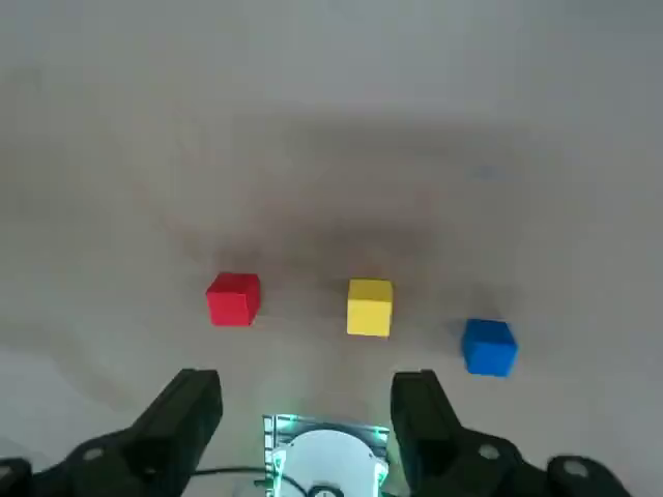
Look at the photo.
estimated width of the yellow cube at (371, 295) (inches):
2
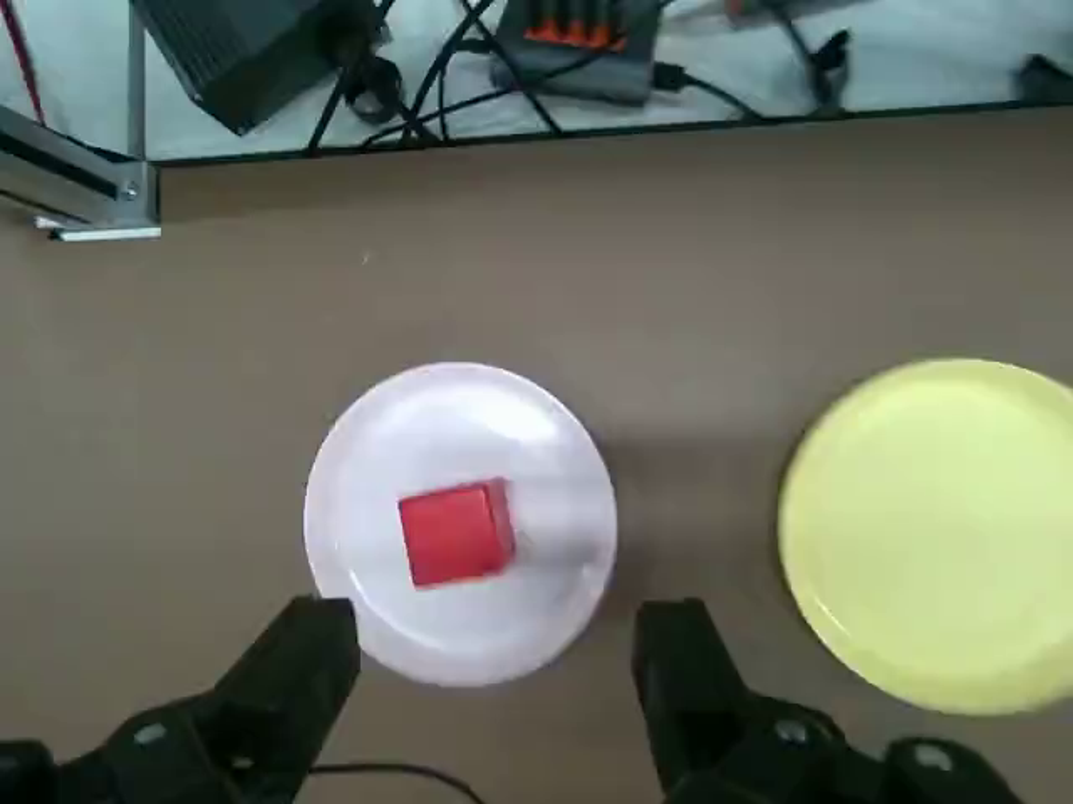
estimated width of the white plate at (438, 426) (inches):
7
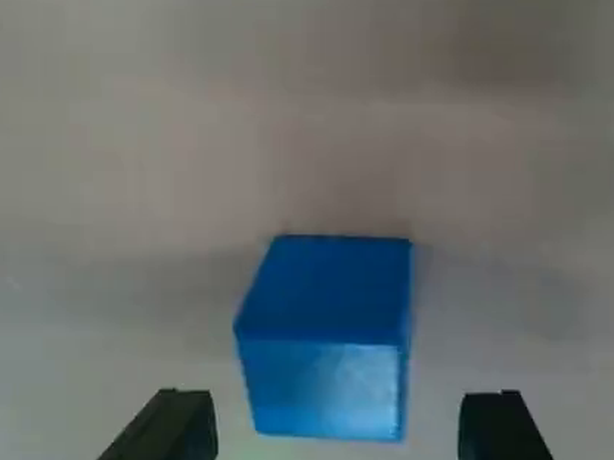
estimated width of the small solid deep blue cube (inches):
2
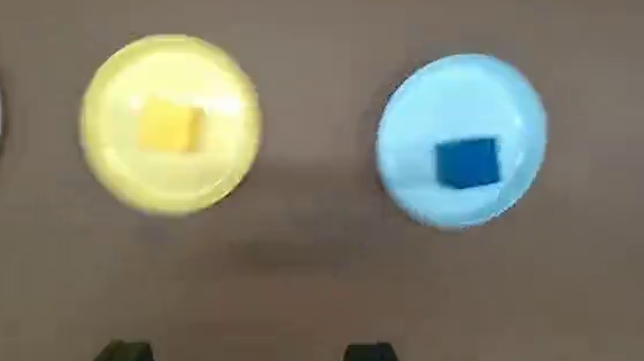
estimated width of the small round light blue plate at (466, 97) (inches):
7
